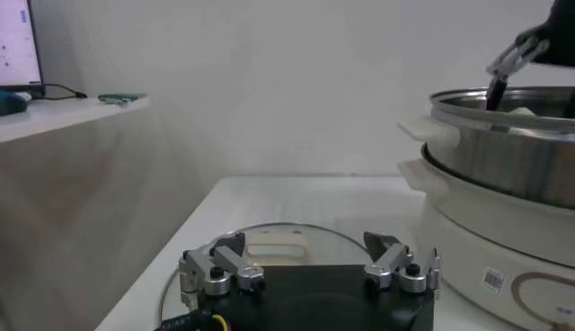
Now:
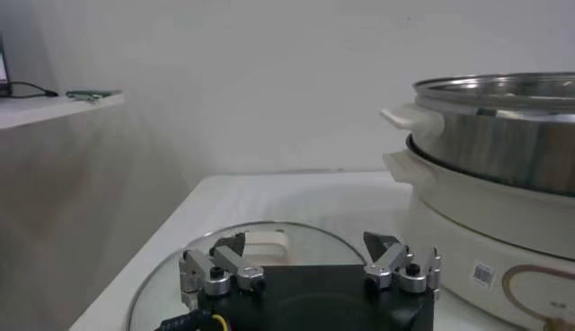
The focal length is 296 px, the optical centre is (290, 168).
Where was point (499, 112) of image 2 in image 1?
[512, 129]
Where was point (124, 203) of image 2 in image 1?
[143, 201]
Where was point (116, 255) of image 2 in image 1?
[134, 251]
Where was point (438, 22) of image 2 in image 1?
[454, 33]
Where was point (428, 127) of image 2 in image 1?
[443, 139]
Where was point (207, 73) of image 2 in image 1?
[226, 78]
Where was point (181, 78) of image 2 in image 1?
[202, 83]
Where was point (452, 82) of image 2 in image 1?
[468, 94]
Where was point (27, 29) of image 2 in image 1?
[59, 34]
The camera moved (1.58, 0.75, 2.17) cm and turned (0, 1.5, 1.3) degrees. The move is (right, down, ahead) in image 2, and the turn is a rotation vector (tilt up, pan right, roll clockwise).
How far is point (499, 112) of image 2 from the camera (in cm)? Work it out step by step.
Same point in image 1: (512, 129)
Lens distortion: small
Without the rotation = (512, 129) rotated by (0, -1.5, -1.3) degrees = (499, 125)
Disparity in y = 125 - 112 = 13 px
Pixels from centre = 125 - 168 = -43 px
Depth = (focal length × move down - pixels from centre × move ahead) / disparity = (296 × 0.75 - (-43) × 2.17) / 13 = (222 - (-93.31)) / 13 = 315.31 / 13 = 24.3 cm
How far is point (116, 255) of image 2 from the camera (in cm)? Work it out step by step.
Same point in image 1: (134, 251)
Lens distortion: small
Without the rotation = (134, 251) rotated by (0, -1.5, -1.3) degrees = (126, 256)
Disparity in x = 126 - 116 = 10 px
Pixels from centre = 126 - 290 = -164 px
Depth = (focal length × move right - pixels from centre × move ahead) / disparity = (296 × 1.58 - (-164) × 2.17) / 10 = (467.68 - (-355.88)) / 10 = 823.56 / 10 = 82.4 cm
